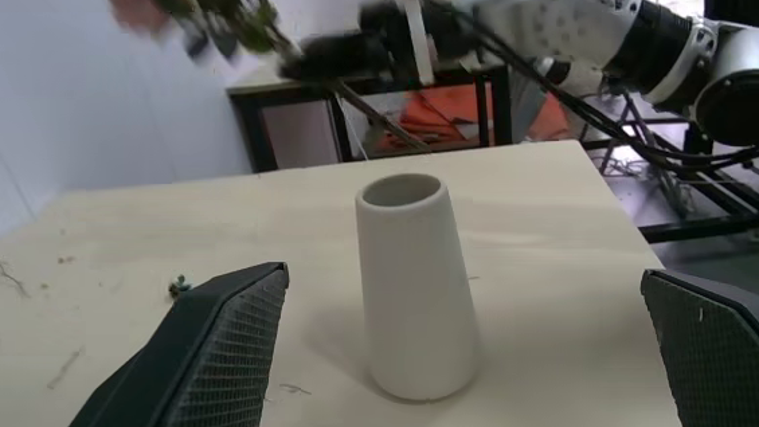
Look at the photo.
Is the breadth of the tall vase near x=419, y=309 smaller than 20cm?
Yep.
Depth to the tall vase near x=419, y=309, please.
33.5cm from the camera.
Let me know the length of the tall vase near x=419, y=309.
Probably 15.0cm.
